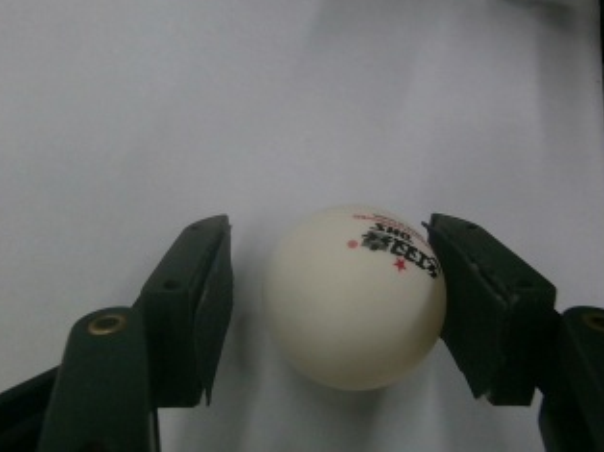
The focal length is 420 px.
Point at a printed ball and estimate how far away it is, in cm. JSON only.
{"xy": [352, 297], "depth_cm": 7.1}
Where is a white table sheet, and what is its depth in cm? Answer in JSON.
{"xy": [72, 125], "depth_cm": 14.0}
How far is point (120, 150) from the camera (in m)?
0.14
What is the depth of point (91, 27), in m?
0.17
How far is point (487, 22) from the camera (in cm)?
20.0
